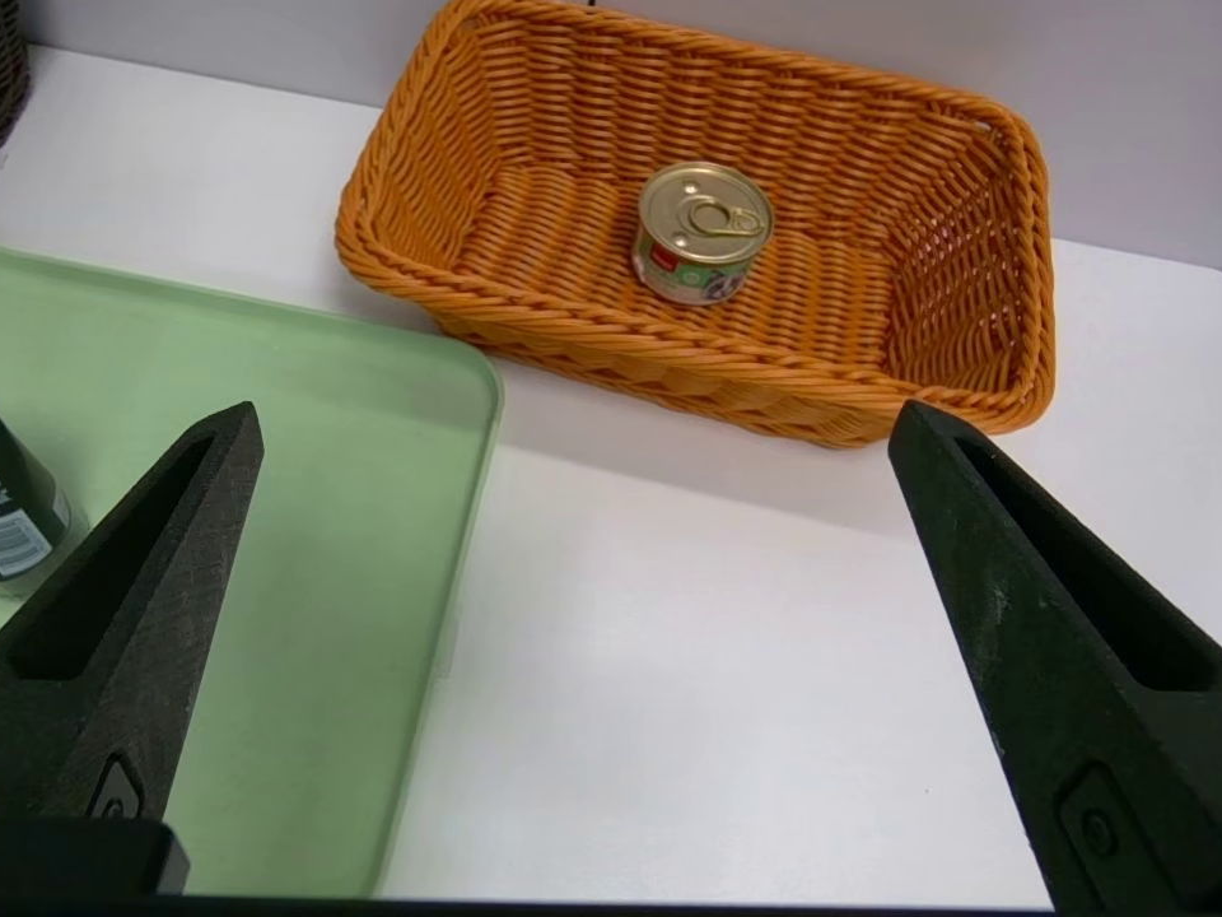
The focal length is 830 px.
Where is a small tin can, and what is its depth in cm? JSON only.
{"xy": [707, 208], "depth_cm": 41.1}
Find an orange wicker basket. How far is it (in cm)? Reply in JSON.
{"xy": [560, 97], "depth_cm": 44.1}
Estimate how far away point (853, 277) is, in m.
0.438
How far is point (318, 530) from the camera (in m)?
0.366
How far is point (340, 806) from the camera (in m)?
0.313
